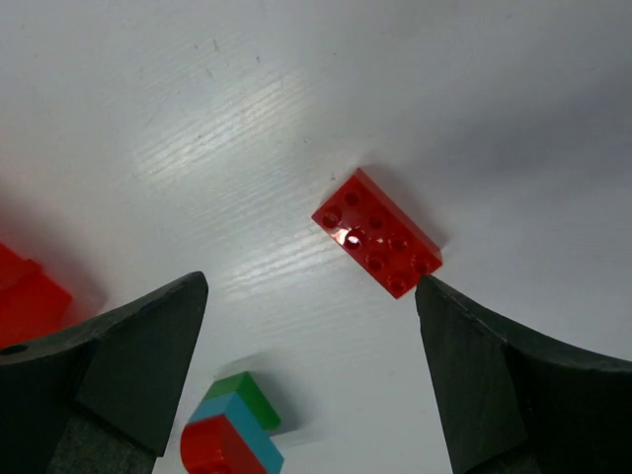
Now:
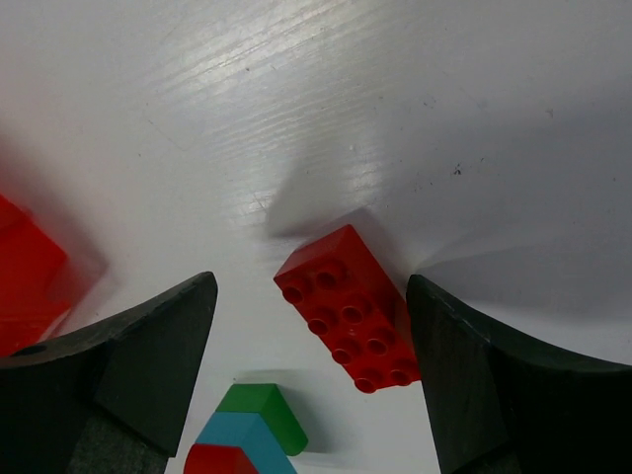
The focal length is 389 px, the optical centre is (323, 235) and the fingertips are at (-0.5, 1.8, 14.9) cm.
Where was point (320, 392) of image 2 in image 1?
[289, 371]
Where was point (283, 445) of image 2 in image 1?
[261, 422]
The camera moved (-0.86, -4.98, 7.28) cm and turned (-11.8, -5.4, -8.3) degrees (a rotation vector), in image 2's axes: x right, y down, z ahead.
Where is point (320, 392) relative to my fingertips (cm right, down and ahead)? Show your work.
Match in image 1: (289, 371)
Lens distortion: small
With the camera's turn undone = (289, 371) rotated by (11.8, 5.4, 8.3) degrees = (314, 282)
Shift in y = 282 − 392 = -110 px
Pixels from centre = 282 − 235 = 47 px
Depth = (focal length × move down − pixels from centre × move ahead) / shift = (389 × (-4.98) − 47 × 7.28) / (-110) = (-1937.22 − 342.16) / (-110) = -2279.38 / (-110) = 20.7 cm
Right of the camera = (x − centre x) × depth / focal length = (320 − 323) × 20.7 / 389 = -0.2 cm
Down from the camera = (y − centre y) × depth / focal length = (392 − 235) × 20.7 / 389 = 8.4 cm
Offset = (right, down, depth) − fingertips = (-0.2, 8.4, 20.7) − (-0.5, 1.8, 14.9) = (0.3, 6.6, 5.8) cm
Would closing now pinch that exact spot? no
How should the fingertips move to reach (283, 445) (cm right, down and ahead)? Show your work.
Match in image 1: (261, 422)
Lens distortion: small
With the camera's turn undone = (261, 422) rotated by (11.8, 5.4, 8.3) degrees = (283, 322)
Shift in y = 322 − 445 = -123 px
Pixels from centre = 322 − 235 = 87 px
Depth = (focal length × move down − pixels from centre × move ahead) / shift = (389 × (-4.98) − 87 × 7.28) / (-123) = (-1937.22 − 633.36) / (-123) = -2570.58 / (-123) = 20.9 cm
Right of the camera ≈ -2.2 cm
Down from the camera ≈ 11.5 cm
Offset = (right, down, depth) − fingertips = (-2.2, 11.5, 20.9) − (-0.5, 1.8, 14.9) = (-1.7, 9.7, 6.0) cm
Would closing now pinch that exact spot? no
